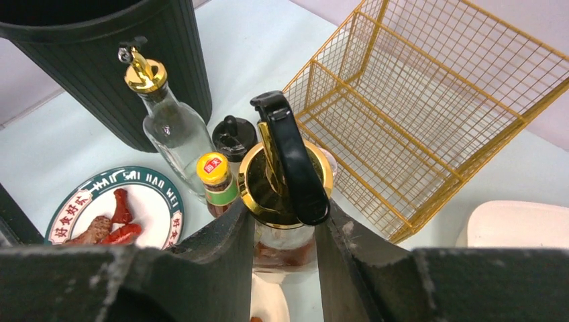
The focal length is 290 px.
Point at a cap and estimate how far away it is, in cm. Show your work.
Location: (212, 168)
Edge pixels: (196, 168), (229, 168)
Size in the image = 229 − 196 = 33 px
Real size ≈ 3.2 cm
Depth = focal length × real size ÷ size in the image = 290 × 3.2 ÷ 33 = 28.1 cm
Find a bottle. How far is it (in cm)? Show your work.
Location: (174, 127)
Edge pixels: (145, 134), (187, 105)
Size in the image = √((187 − 145)² + (134 − 105)²) = 51 px
Real size ≈ 5.5 cm
Depth = focal length × real size ÷ size in the image = 290 × 5.5 ÷ 51 = 31.3 cm
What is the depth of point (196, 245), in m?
0.077
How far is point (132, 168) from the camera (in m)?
0.473
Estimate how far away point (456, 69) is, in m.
0.571
